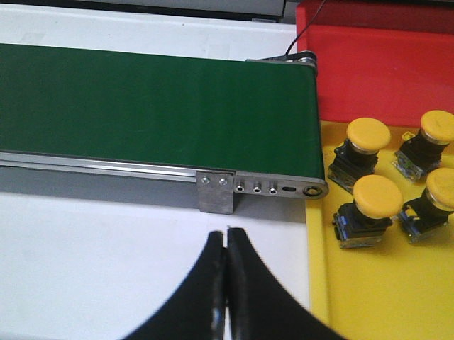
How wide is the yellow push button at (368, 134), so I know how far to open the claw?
1.5 inches.
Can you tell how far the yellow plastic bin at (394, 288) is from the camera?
12.1 inches.
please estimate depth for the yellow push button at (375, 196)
10.8 inches.
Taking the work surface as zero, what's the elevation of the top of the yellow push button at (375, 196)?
3.2 inches.
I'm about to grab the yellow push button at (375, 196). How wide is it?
1.4 inches.
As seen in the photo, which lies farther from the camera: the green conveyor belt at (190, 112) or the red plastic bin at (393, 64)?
The red plastic bin.
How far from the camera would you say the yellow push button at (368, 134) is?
12.3 inches.
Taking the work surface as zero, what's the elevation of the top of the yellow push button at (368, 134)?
3.2 inches.
